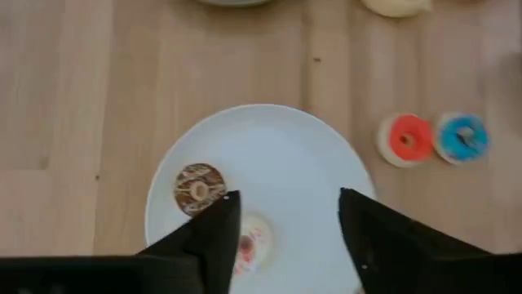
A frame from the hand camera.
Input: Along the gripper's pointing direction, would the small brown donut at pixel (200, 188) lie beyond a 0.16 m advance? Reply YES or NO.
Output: NO
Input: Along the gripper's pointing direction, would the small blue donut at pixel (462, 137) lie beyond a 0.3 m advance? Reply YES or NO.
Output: NO
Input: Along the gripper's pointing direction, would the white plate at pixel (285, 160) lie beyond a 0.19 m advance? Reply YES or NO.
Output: NO
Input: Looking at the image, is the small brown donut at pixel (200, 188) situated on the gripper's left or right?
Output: I'd say left.
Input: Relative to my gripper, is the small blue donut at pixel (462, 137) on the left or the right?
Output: right
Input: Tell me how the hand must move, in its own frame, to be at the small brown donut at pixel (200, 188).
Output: Shift 0.064 m to the left, 0.052 m down and 0.103 m forward.
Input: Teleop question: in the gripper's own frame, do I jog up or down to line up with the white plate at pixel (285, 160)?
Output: To aim directly at the white plate at pixel (285, 160), the end effector must shift, in its own frame, down.
